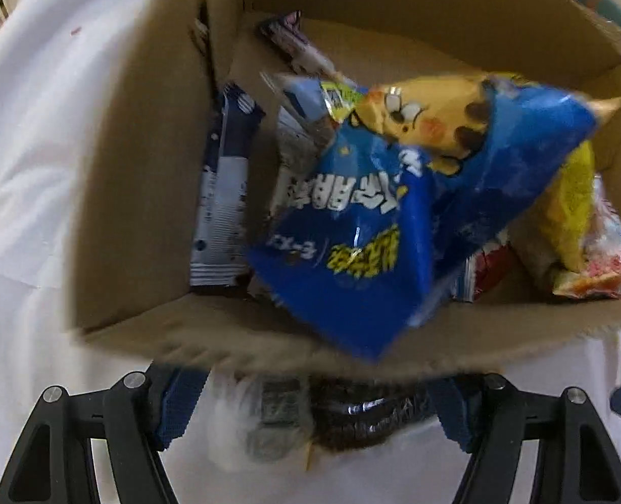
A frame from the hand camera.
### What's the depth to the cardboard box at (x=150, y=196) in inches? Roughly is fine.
3

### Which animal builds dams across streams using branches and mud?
The beaver

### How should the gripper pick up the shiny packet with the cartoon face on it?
Pinch it gently by an edge and lift slowly so the soft wrapper doesn't tear or burst.

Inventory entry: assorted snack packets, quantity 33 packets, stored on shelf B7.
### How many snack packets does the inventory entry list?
The entry lists 33 packets.

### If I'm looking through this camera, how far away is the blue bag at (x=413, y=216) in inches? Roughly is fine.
2

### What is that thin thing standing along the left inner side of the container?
It is a slim stick-shaped packet, dark at the top and paler toward the bottom.

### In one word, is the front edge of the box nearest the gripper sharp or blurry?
Blurry

